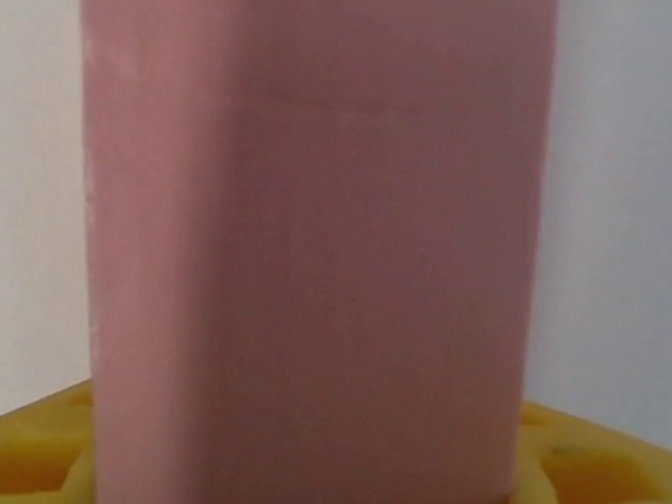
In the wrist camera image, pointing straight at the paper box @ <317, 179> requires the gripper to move up.
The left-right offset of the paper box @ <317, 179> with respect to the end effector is 0.4 cm right.
